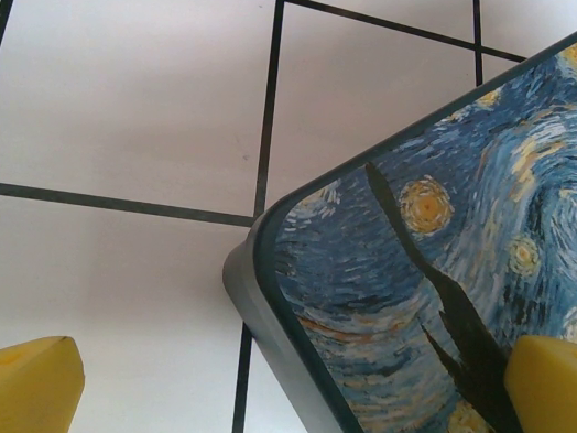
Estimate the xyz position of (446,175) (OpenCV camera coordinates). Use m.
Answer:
(0.035, -0.009, 0.096)

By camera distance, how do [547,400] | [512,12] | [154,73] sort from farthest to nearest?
[512,12] → [154,73] → [547,400]

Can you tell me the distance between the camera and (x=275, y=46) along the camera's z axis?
7.01 inches

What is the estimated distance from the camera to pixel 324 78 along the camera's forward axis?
0.181 metres

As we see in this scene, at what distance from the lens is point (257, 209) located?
163 mm

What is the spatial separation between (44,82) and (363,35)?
131 mm

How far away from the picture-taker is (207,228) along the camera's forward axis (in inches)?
6.18

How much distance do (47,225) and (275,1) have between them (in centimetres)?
12.6

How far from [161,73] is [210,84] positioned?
0.019 meters

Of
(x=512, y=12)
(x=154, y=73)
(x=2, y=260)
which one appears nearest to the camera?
(x=2, y=260)

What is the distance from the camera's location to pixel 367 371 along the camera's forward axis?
0.085 m

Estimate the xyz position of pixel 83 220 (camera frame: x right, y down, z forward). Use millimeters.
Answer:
(-69, 1, 146)

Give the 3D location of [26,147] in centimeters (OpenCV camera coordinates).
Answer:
(-8.9, -2.4, 14.6)

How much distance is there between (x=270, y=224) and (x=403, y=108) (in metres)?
0.126

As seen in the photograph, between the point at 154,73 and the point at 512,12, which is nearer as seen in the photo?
the point at 154,73

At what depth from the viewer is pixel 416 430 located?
8.6cm

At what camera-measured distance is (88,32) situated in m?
0.158

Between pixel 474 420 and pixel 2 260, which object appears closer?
pixel 474 420

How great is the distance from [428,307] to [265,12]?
0.143 meters

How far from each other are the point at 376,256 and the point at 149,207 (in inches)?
3.67

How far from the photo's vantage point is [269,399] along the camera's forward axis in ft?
0.498

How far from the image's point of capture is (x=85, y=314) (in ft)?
0.464

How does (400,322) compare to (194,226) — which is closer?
(400,322)
